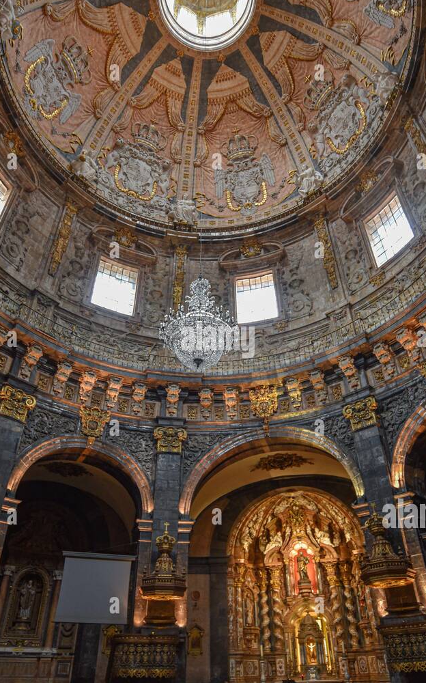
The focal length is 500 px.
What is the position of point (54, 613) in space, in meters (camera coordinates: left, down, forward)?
(5.51, 9.44, 16.82)

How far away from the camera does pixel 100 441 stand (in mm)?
15579

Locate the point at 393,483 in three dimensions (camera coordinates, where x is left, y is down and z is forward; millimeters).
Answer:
(-4871, 3829, 13208)

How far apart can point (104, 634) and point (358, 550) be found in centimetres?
937

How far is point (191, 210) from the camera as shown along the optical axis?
2212 centimetres

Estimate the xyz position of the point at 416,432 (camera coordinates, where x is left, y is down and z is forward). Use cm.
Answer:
(-552, 249, 1339)

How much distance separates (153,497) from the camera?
15202mm

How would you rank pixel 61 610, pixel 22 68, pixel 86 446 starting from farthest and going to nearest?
pixel 22 68 → pixel 86 446 → pixel 61 610

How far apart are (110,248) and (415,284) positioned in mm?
11389

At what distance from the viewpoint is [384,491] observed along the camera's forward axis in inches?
520

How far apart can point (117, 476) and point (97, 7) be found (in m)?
18.3

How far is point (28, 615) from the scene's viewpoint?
16381mm

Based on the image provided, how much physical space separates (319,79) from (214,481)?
16660 millimetres

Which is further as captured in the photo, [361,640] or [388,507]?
[361,640]

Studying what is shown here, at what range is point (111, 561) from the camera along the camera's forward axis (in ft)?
45.4

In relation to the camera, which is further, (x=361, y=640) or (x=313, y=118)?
(x=313, y=118)

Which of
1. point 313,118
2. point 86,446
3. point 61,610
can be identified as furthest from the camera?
point 313,118

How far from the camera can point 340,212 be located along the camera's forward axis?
19.1 metres

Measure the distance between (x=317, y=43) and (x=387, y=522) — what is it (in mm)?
18515

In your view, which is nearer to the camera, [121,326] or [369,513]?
[369,513]

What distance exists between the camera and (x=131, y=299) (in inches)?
774

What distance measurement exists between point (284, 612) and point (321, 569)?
212 centimetres

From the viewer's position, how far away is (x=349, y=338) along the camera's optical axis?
16.1 metres
